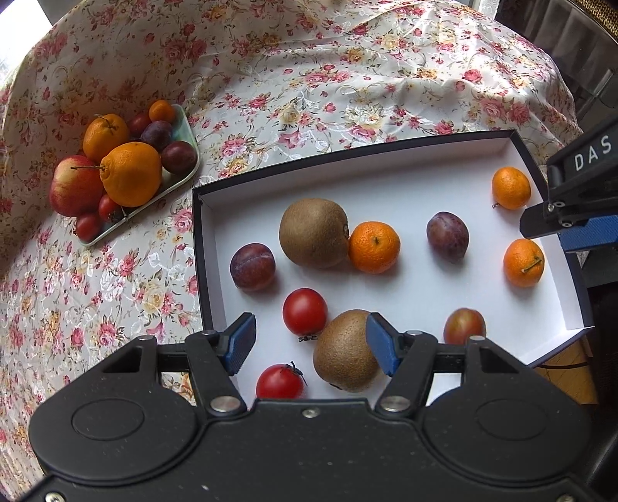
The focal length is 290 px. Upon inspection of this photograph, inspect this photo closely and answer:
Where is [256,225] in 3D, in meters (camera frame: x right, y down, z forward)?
(-0.049, -0.024, 0.255)

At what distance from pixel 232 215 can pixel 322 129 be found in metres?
0.130

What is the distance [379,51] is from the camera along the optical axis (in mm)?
334

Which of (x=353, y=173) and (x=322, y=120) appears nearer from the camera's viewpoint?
(x=353, y=173)

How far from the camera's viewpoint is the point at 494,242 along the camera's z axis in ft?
0.762

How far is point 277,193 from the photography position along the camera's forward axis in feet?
0.849

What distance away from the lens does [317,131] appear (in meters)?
0.286

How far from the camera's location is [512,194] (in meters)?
0.215

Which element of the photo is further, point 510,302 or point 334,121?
point 334,121

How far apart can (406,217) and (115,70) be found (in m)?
0.383

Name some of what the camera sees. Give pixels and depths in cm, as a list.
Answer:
- shallow white black-rimmed box (456, 281): 22.5 cm
- pale green tray (183, 128): 30.8 cm

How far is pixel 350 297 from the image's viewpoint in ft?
0.750

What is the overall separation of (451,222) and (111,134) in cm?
36.9

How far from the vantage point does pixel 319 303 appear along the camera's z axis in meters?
0.203

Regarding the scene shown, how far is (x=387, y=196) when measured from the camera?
0.254 m

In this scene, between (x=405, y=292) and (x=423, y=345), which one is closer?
(x=423, y=345)

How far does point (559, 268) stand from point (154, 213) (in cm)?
42.3

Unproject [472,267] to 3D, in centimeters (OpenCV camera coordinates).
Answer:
(14.3, 1.4, 22.7)
